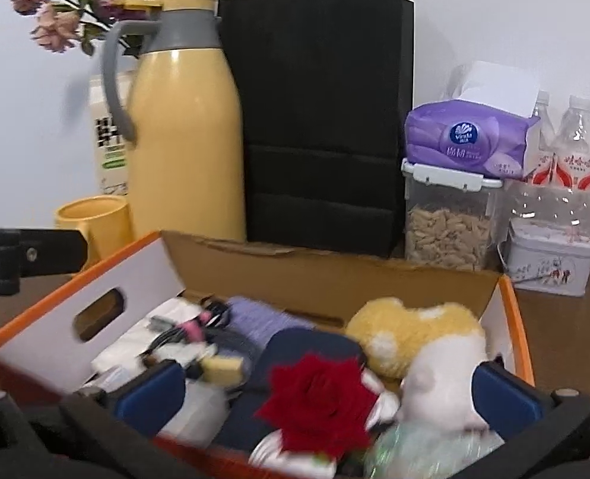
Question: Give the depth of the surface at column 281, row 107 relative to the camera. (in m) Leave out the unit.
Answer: 0.534

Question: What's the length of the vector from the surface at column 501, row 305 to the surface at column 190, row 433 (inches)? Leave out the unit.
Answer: 9.3

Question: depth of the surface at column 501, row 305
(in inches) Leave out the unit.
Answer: 11.9

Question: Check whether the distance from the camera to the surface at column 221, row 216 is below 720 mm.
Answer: yes

